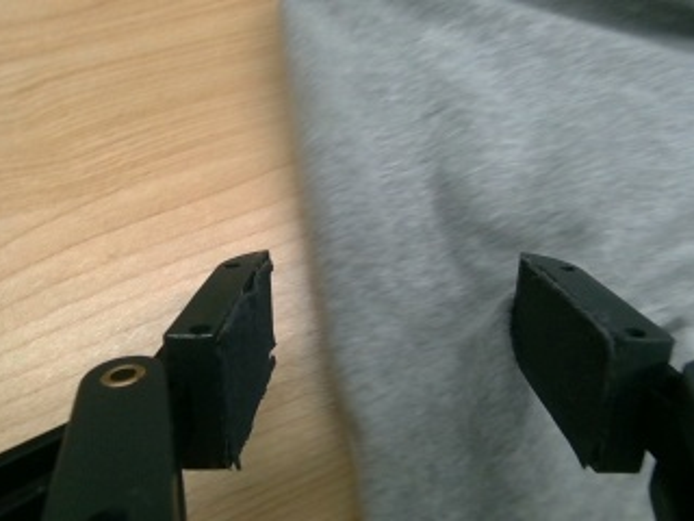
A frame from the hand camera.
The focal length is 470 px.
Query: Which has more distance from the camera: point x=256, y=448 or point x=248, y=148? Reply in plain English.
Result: When point x=248, y=148 and point x=256, y=448 are compared by camera distance, the farther is point x=248, y=148.
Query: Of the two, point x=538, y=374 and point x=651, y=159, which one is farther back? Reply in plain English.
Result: Checking point x=538, y=374 against point x=651, y=159, the farther from the camera turns out to be point x=651, y=159.
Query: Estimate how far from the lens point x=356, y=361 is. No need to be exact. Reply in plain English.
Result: Point x=356, y=361 sits 99 mm from the camera.
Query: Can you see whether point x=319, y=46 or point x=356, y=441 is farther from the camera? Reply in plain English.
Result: Comparing point x=319, y=46 with point x=356, y=441, the object at greater depth is point x=319, y=46.
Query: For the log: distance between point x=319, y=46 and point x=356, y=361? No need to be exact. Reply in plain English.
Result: distance from point x=319, y=46 to point x=356, y=361 is roughly 109 mm
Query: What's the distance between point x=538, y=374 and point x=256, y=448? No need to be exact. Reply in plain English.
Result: The distance from point x=538, y=374 to point x=256, y=448 is 63 mm.
